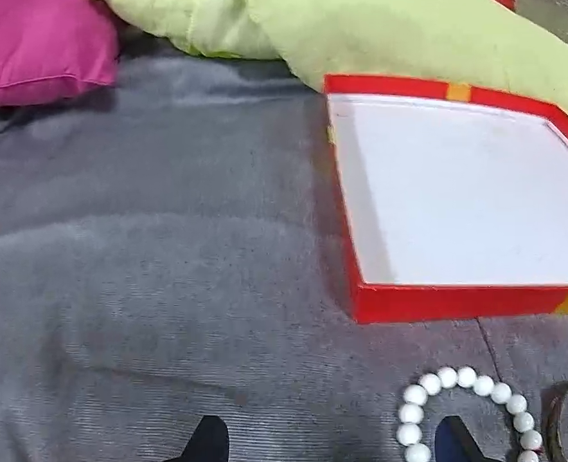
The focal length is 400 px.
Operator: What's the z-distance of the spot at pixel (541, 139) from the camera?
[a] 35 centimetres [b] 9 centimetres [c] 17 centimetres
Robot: a
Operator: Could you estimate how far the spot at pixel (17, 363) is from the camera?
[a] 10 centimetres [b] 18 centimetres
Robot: b
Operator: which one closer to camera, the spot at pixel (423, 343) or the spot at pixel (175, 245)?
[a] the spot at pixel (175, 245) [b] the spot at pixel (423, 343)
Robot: b
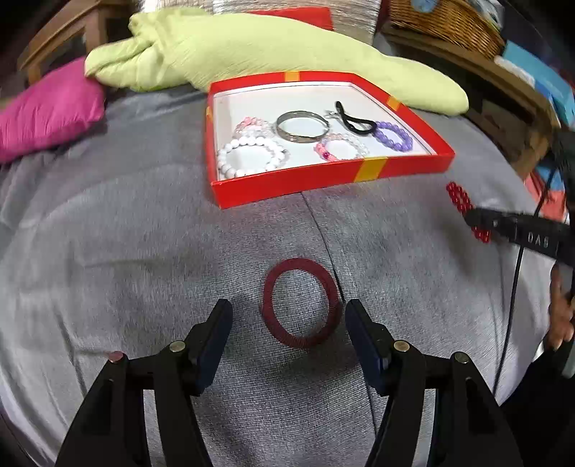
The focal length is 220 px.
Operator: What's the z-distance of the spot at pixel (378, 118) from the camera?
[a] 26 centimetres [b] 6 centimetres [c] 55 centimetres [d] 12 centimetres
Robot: a
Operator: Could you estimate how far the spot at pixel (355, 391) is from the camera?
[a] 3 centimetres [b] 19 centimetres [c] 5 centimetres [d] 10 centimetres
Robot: d
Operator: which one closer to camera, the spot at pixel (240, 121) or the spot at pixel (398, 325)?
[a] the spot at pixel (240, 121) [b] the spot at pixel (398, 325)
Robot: b
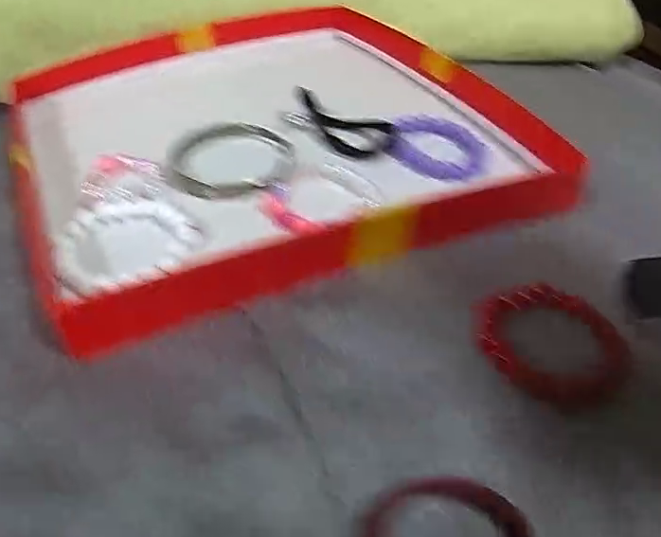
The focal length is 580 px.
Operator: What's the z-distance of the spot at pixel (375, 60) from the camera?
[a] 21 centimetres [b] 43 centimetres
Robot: b
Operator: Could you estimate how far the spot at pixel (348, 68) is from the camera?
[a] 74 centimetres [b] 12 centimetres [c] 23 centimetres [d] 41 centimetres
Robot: d
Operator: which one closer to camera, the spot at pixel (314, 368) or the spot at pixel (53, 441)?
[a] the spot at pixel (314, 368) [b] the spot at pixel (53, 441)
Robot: b
